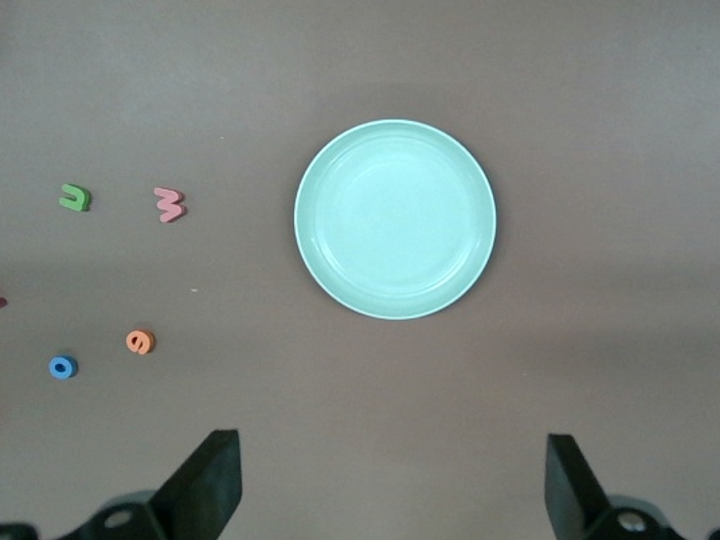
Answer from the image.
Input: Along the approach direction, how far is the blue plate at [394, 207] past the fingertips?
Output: 14.8 in ahead.
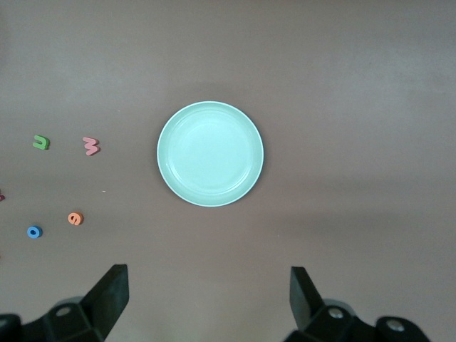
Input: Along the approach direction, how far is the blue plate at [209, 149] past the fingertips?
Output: 14.8 in ahead.
